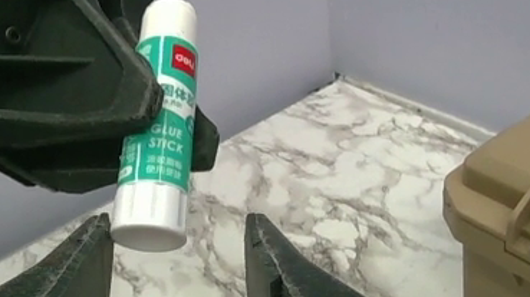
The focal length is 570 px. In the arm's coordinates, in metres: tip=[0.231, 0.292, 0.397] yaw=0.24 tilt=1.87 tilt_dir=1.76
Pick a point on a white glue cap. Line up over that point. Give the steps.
White glue cap: pixel (148, 208)
Going straight down, the gripper lands at: (177, 228)
Offset right in the picture ≈ -0.004 m
Offset up in the picture ≈ -0.005 m (as if seen from straight overhead; perspective puts the point's pixel above the landing spot)
Picture right, in the arm's axes = (cos(yaw), sin(yaw)) = (cos(0.24), sin(0.24)) = (0.971, 0.238)
Picture up, in the arm's axes = (-sin(yaw), cos(yaw)) = (-0.238, 0.971)
Move = offset right × picture right + offset up × picture up = -0.004 × (0.971, 0.238) + (-0.005) × (-0.238, 0.971) = (-0.003, -0.006) m
Target = tip + move = (0.231, 0.292) + (-0.003, -0.006) = (0.228, 0.286) m
Length of the move = √((-0.003)² + (-0.006)²) = 0.007 m
Lined up before moving (within 0.02 m)? 0.007 < 0.02, so yes
